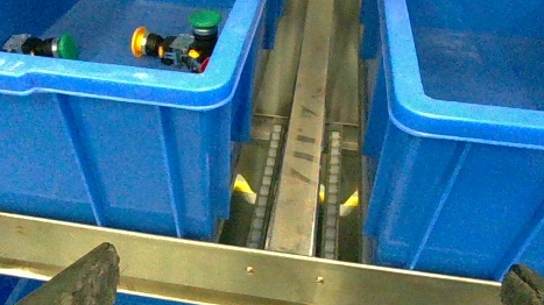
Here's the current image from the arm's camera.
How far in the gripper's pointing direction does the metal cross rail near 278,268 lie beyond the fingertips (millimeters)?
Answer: 182mm
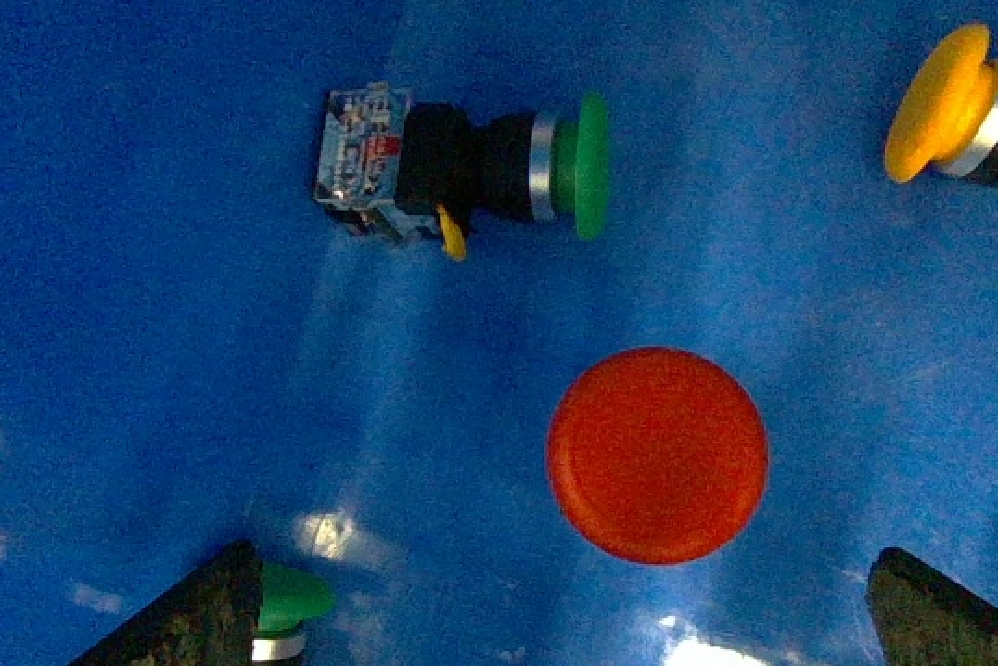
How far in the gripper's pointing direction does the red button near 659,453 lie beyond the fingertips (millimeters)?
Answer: 26mm
